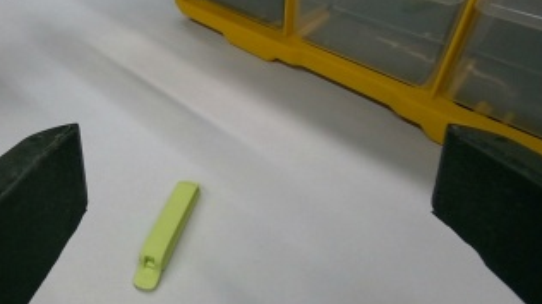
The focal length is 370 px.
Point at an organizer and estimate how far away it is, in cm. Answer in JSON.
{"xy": [431, 14], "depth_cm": 22.2}
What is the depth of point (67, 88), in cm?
32.0
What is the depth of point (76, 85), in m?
0.323
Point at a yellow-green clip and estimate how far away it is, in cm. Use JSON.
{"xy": [156, 251], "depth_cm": 19.3}
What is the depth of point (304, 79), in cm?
30.6
